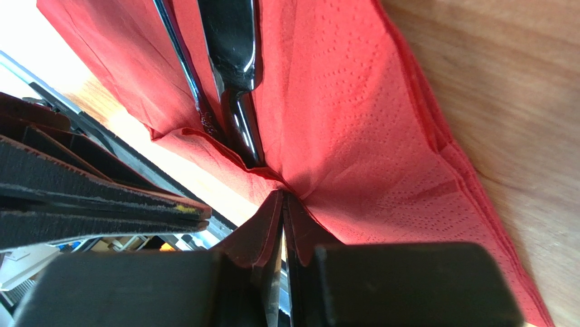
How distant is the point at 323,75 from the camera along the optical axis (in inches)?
2.72

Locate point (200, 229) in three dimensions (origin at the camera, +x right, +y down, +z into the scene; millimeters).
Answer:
(-36, 28, 122)

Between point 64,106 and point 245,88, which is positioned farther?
point 64,106

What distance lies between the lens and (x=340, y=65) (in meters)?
0.064

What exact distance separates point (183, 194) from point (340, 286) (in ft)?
1.220

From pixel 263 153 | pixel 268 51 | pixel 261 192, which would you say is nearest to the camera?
pixel 268 51

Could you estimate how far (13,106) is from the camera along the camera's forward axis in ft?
0.388

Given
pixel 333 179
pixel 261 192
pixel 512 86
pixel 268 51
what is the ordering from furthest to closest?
pixel 261 192 > pixel 333 179 > pixel 268 51 > pixel 512 86

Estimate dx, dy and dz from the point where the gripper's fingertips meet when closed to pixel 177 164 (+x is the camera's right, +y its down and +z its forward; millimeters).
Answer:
(-104, -15, 131)

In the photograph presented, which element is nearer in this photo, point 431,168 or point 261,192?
point 431,168

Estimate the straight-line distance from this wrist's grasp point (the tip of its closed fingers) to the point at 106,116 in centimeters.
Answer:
27.4

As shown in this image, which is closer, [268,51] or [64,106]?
[268,51]

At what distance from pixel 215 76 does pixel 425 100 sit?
0.067 metres

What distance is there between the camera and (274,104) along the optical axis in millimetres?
93

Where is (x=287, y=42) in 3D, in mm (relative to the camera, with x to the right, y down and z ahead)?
(0, -29, 70)

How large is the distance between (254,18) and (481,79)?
50 mm

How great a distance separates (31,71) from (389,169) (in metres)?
0.578

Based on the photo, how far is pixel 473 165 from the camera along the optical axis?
0.218 ft

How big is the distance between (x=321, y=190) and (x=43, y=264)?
1177 mm

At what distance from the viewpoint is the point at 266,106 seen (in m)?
0.097

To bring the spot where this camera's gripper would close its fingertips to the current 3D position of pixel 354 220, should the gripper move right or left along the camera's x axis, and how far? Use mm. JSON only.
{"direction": "right", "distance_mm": 27}

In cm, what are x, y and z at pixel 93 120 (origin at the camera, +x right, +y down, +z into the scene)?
(-29.0, -6.3, 43.5)

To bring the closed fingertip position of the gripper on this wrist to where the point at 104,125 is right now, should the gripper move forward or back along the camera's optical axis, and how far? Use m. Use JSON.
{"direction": "forward", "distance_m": 0.218}

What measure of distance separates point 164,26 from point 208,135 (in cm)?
5.2

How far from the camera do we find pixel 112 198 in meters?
0.100

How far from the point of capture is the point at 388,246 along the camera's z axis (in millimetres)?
34

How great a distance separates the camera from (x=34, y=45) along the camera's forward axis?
11.54 inches
